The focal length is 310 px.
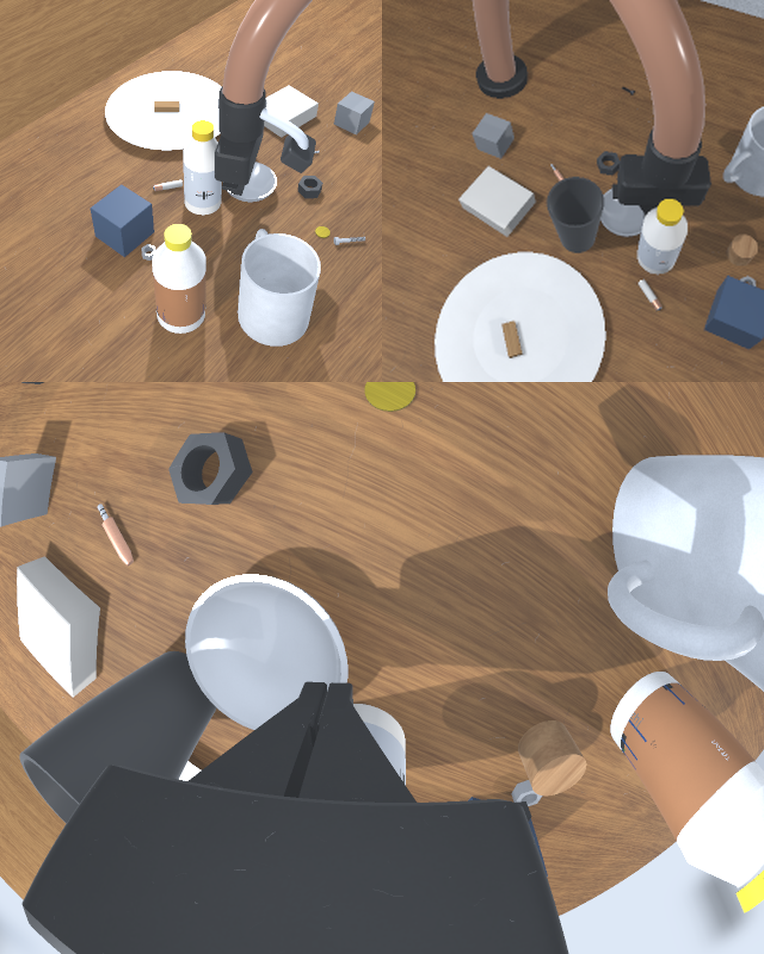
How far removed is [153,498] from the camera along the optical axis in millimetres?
114

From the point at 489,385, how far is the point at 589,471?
60mm

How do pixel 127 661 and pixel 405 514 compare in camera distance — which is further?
pixel 127 661

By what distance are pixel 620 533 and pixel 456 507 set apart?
0.082m

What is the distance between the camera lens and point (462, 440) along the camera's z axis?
101mm

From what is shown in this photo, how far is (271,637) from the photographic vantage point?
14.6 centimetres

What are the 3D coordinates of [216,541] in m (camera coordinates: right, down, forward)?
(-0.080, -0.062, 0.127)

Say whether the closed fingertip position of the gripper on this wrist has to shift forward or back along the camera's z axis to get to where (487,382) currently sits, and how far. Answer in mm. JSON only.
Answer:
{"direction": "back", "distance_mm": 42}

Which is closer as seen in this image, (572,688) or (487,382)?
(487,382)

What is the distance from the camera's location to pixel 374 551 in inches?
5.04

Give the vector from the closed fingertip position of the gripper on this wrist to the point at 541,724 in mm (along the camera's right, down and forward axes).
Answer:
(117, 21, 38)

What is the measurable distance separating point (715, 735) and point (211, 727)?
0.994 ft

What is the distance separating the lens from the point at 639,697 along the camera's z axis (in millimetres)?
143

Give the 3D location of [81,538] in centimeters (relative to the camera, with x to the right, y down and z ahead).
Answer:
(-19.7, -8.5, 12.1)

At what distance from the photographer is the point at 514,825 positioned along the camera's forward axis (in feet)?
0.165

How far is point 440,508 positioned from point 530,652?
3.32 inches

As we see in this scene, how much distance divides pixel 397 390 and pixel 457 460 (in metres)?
0.041

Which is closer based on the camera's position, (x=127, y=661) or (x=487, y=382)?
(x=487, y=382)

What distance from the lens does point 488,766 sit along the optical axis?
18.6 centimetres

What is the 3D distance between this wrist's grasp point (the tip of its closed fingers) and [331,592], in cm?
4.9

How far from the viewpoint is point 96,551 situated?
0.414ft

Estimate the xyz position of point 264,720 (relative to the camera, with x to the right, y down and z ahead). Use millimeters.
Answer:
(-62, 27, 153)

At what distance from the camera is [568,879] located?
0.296 metres

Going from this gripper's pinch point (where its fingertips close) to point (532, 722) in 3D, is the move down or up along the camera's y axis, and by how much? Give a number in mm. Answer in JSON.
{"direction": "down", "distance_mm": 20}

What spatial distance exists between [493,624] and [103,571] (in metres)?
0.234
